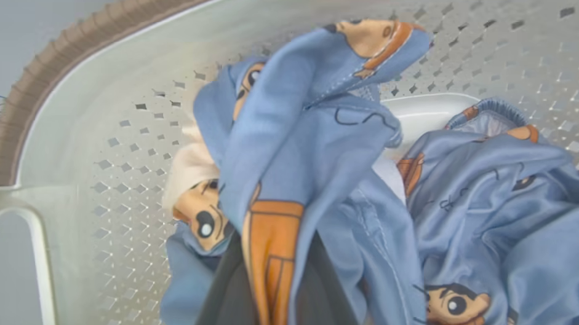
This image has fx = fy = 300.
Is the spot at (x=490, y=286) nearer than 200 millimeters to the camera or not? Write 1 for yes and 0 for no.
1
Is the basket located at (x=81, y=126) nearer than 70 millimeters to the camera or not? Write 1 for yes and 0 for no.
0
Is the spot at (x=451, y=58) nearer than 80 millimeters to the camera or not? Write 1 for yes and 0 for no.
0
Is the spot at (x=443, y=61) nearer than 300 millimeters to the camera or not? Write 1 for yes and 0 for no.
1
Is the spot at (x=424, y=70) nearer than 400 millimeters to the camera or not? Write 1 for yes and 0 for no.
1
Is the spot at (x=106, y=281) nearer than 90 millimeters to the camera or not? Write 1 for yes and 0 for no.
0
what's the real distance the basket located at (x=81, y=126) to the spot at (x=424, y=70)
Around 202 millimeters, point to point.
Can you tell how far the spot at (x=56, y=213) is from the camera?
I'd estimate 145 millimeters.
